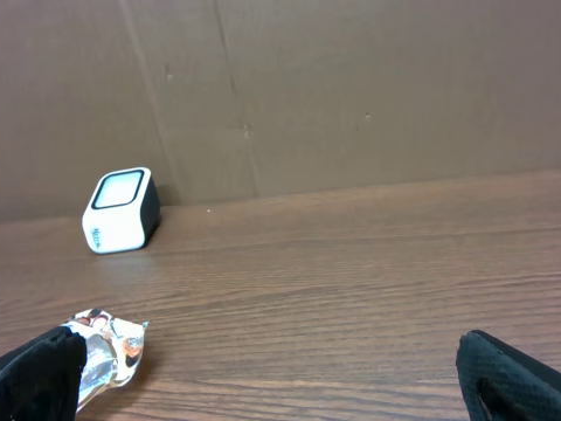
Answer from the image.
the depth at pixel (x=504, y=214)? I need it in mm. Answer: 467
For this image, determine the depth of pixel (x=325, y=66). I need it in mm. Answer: 542
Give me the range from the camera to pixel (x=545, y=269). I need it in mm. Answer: 367
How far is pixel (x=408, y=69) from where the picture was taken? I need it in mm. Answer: 525
